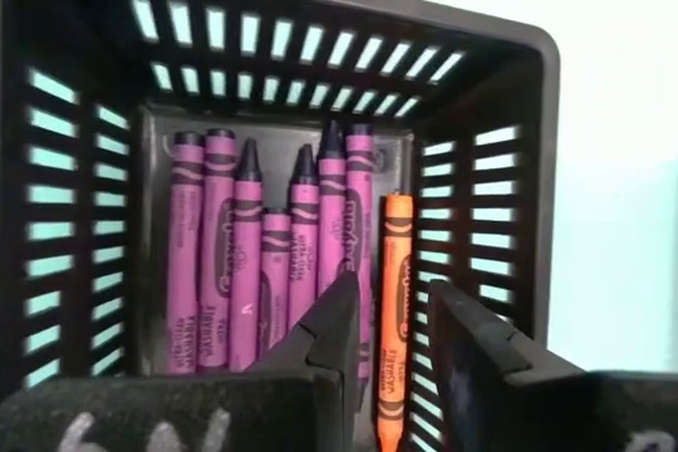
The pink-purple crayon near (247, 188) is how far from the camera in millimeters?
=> ~128 mm
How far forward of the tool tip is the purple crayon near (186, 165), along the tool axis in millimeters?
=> ~27 mm
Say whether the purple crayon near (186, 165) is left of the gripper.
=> yes
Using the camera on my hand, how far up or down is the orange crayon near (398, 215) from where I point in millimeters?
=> 10 mm up
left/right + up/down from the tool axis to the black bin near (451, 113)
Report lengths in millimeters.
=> 19 mm to the right, then 44 mm up
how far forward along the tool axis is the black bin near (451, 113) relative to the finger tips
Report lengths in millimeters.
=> ~40 mm
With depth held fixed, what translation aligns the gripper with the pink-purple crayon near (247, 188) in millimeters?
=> 46 mm to the left, then 22 mm up
